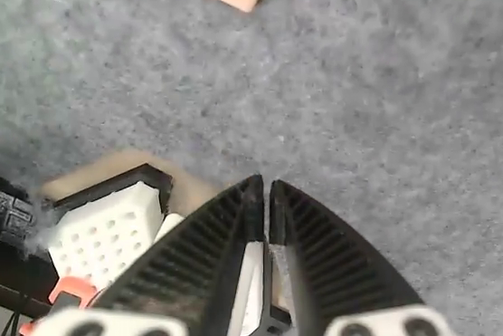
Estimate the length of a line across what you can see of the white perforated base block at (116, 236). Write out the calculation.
Actual size ≈ 5.8 cm
Endpoints: (53, 262), (162, 218)
Size in pixels = √((162 − 53)² + (262 − 218)²) = 118 px
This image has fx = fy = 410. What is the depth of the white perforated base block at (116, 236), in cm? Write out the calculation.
Distance from the camera = focal length × actual size / size in pixels = 410 × 5.8 / 118 = 20.2 cm
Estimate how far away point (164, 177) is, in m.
0.184
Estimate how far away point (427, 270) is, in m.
0.201
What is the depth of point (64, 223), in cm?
18.8
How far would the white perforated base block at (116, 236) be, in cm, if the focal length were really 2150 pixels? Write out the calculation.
Distance from the camera = focal length × actual size / size in pixels = 2150 × 5.8 / 118 = 105.7 cm
